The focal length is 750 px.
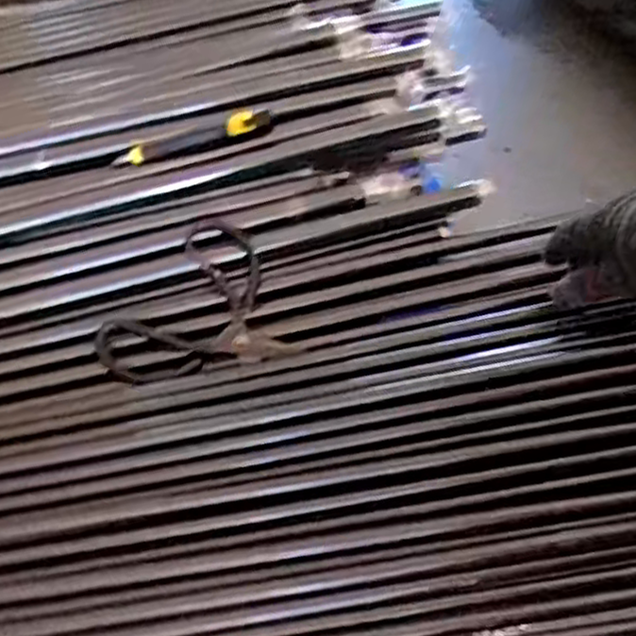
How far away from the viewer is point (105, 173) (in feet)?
2.332

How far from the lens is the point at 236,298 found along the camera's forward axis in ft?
2.178

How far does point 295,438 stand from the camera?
0.531 metres

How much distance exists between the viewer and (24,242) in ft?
2.283

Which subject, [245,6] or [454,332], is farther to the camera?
[245,6]

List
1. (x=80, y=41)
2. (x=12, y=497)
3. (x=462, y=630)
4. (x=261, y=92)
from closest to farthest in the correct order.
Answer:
(x=462, y=630) → (x=12, y=497) → (x=261, y=92) → (x=80, y=41)

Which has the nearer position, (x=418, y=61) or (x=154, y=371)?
(x=154, y=371)

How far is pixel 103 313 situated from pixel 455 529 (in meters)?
0.347

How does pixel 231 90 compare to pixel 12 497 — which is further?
pixel 231 90

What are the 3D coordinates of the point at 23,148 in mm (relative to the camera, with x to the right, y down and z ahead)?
(-284, -162, 728)

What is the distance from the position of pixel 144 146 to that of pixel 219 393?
0.911 ft

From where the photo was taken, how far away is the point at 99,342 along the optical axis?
2.080 ft

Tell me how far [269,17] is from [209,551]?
66.7 cm

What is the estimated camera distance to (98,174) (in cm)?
71.2

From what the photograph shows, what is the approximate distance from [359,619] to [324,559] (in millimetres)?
44

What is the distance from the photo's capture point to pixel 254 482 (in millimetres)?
520

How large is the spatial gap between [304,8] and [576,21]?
201.7 centimetres

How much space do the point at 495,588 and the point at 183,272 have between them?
1.209 feet

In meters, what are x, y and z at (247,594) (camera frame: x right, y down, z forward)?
(-0.046, 0.182, 0.485)

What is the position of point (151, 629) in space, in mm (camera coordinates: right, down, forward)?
(-108, 201, 476)

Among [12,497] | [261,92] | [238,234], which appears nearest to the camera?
[12,497]

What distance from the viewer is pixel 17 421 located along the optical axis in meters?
0.582

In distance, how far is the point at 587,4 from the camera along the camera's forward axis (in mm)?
2583
